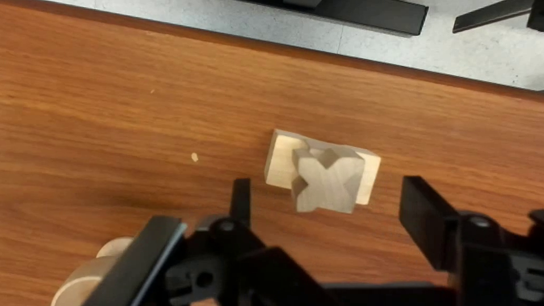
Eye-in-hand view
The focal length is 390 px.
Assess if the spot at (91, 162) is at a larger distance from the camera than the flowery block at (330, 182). Yes
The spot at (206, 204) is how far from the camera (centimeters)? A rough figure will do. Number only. 25
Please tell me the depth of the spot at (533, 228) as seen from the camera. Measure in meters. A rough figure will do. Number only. 0.12
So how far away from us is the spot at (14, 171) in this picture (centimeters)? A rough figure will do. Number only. 24
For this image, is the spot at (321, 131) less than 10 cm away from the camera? No
